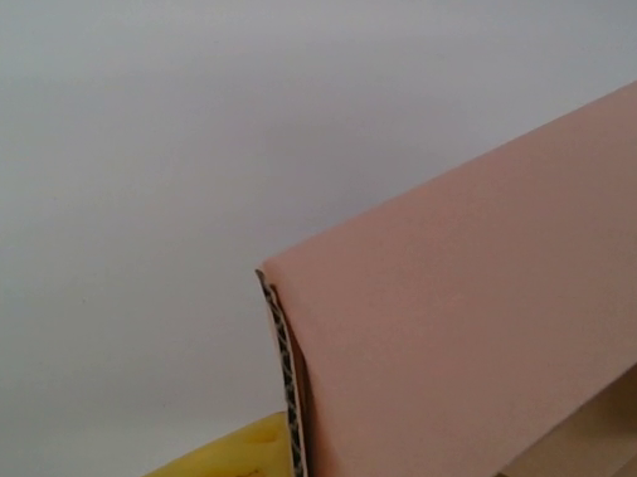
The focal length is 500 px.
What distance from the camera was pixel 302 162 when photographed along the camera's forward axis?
12.77 inches

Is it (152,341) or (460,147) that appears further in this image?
(460,147)

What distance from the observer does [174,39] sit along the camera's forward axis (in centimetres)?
35.8

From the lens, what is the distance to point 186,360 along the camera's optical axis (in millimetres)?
246

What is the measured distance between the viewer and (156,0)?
14.76 inches

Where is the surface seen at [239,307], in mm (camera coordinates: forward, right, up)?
(266, -43, -38)

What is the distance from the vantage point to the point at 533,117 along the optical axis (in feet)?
1.288

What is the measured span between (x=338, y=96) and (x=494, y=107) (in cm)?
12.5

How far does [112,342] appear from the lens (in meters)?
0.243

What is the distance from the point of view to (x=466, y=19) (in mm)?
441

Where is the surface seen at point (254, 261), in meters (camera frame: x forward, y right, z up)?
(0.282, -0.037, -0.013)

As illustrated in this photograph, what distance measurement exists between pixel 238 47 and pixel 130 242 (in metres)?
0.178

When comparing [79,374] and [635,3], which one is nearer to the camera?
[79,374]

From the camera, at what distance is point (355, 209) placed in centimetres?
31.4

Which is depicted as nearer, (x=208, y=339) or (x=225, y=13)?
(x=208, y=339)

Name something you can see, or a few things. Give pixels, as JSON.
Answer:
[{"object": "box", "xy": [507, 332]}]

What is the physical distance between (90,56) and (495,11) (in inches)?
13.69

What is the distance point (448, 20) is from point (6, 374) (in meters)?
0.418
